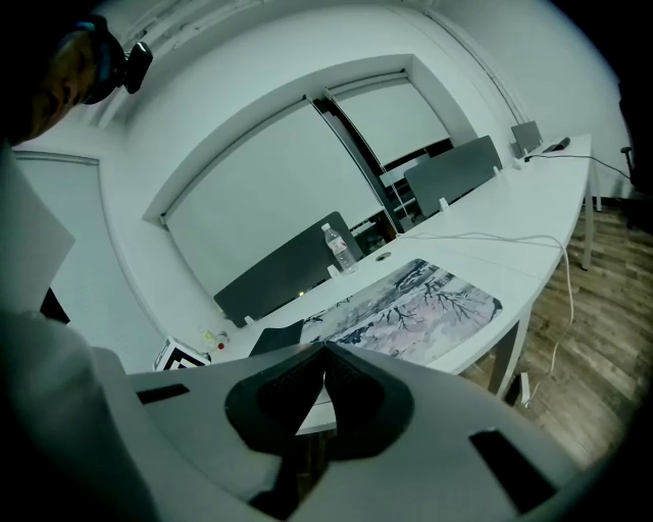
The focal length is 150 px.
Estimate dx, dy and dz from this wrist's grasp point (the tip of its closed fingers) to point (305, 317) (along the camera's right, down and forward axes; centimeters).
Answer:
(-6.6, 13.0, 41.1)

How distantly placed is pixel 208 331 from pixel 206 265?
41.9 cm

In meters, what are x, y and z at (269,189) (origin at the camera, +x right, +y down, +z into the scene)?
(-0.317, -0.425, 0.781)

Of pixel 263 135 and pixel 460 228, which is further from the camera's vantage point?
pixel 263 135

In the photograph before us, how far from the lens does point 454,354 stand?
0.508 ft

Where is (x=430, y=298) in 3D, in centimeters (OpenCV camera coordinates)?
(20.7, 6.6, 27.2)

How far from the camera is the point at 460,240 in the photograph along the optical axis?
1.177 feet

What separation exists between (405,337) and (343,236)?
1.659 ft

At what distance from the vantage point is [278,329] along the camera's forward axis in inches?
21.30

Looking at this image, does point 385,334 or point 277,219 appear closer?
point 385,334

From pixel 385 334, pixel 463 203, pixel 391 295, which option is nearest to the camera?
pixel 385 334

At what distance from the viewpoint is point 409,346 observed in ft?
0.70

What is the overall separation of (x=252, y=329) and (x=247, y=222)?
23.14 inches

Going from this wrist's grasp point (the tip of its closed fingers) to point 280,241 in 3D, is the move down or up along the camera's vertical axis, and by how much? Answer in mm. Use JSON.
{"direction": "up", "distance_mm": 189}

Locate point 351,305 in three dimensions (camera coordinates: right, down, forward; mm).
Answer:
(70, 114, 424)

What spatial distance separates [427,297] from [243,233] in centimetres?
91.7

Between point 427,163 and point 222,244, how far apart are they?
1.19m

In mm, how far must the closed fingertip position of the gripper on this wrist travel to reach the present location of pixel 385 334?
212

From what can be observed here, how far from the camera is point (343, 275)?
666 mm

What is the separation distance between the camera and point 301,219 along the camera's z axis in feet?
2.71

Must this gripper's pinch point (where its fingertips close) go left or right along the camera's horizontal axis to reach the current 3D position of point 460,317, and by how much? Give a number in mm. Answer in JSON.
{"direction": "right", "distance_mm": 220}

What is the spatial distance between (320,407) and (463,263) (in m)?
0.41

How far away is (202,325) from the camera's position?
0.78m

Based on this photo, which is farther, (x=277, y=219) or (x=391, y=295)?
(x=277, y=219)

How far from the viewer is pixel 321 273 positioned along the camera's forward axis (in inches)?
27.97

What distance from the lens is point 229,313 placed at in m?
0.76

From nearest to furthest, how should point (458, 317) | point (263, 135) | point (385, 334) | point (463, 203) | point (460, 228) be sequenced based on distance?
point (458, 317)
point (385, 334)
point (460, 228)
point (463, 203)
point (263, 135)
